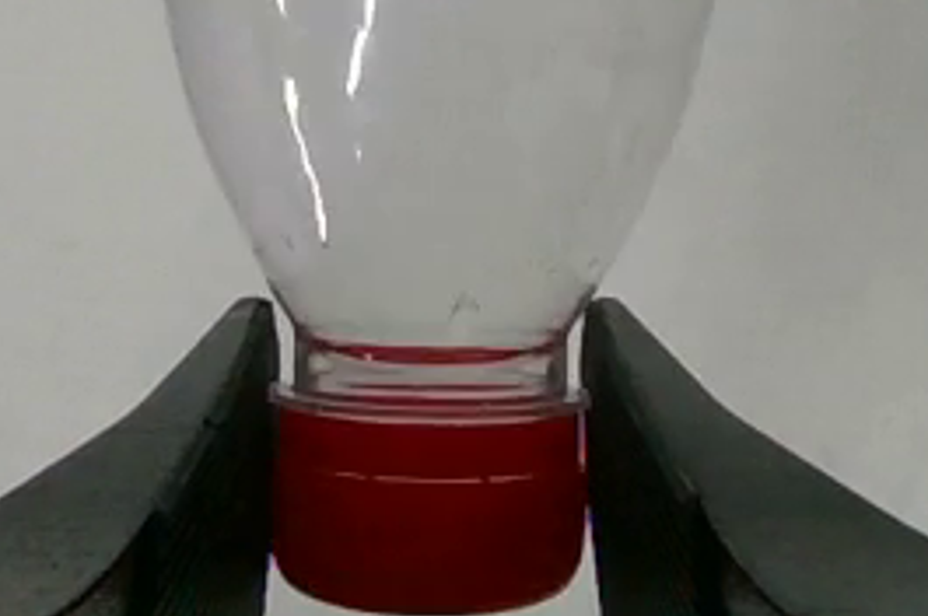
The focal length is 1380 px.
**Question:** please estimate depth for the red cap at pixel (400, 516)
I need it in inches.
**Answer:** 4.6 inches

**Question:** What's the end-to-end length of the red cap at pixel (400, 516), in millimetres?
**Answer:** 27 millimetres

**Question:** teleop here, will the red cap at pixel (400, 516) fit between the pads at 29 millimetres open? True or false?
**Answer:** True

